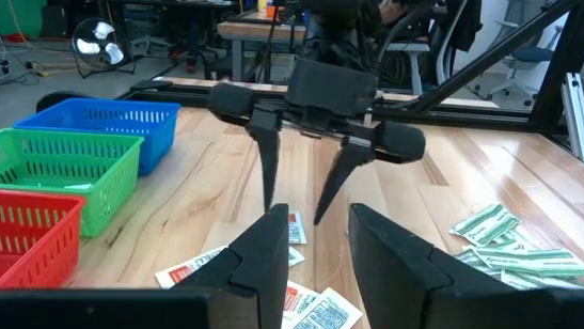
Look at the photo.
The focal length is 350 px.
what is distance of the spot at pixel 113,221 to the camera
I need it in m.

It's roughly 0.321 metres from the lens.

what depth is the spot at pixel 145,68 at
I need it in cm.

373.3 centimetres.

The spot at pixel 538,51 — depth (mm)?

Depth: 2970 millimetres.

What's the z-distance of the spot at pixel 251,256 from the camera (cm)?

Roughly 7.0 centimetres from the viewpoint.

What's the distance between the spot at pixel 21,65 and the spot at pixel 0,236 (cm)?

The distance is about 454.8 centimetres.

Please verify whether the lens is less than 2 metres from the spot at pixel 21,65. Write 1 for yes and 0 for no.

0

